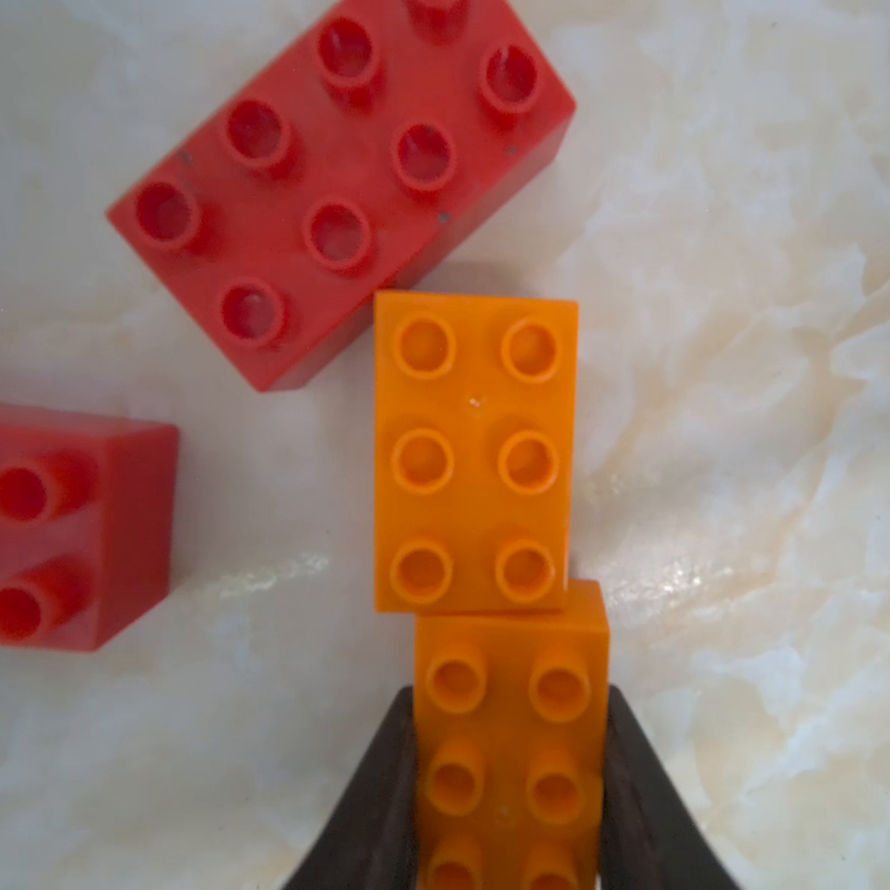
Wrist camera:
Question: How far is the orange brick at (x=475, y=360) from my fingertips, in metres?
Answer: The orange brick at (x=475, y=360) is 0.065 metres away.

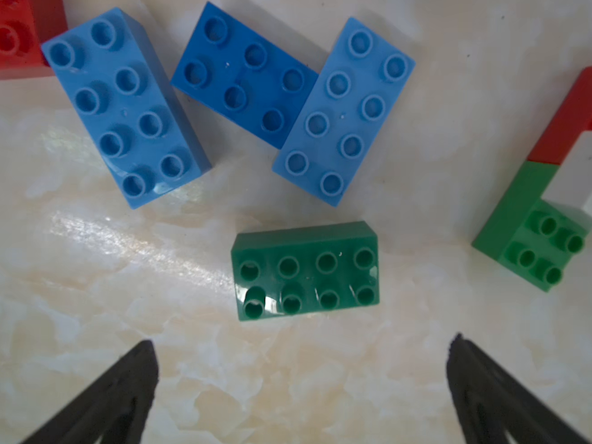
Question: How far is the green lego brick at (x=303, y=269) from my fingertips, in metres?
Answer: The green lego brick at (x=303, y=269) is 0.041 metres away.

